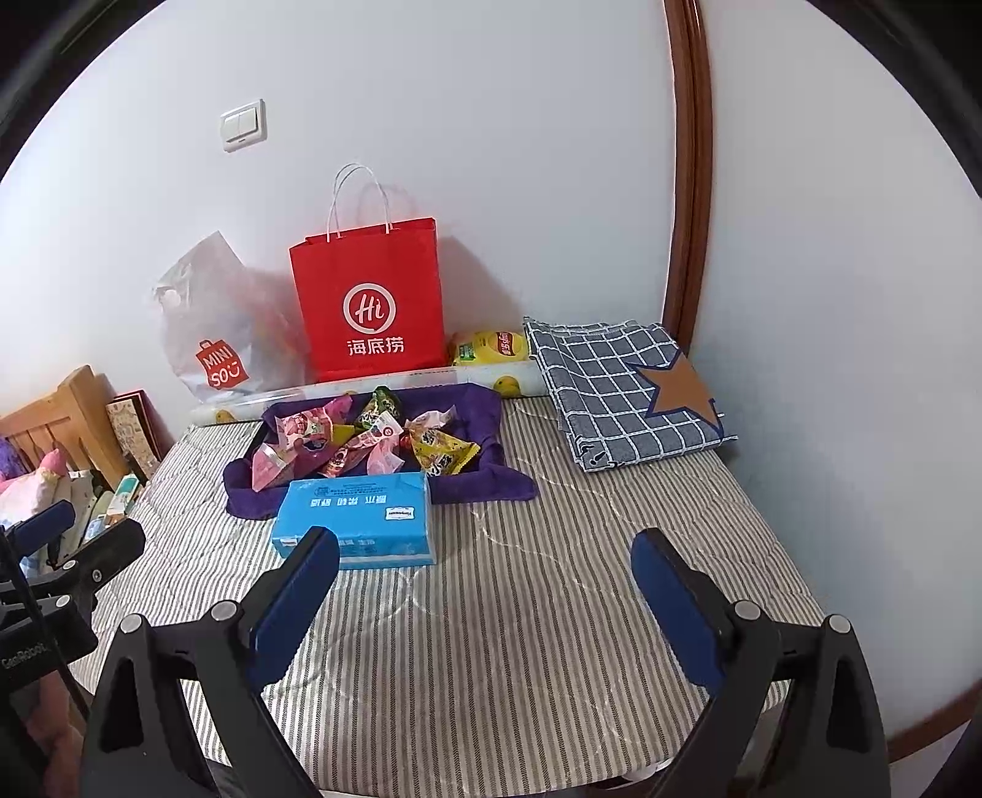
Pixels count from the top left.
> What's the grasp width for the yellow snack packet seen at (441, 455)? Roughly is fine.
7cm.
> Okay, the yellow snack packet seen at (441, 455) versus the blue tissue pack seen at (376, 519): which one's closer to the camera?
The blue tissue pack.
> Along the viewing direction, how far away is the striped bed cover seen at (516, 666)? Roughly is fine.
26cm.
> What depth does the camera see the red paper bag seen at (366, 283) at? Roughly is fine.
52cm.
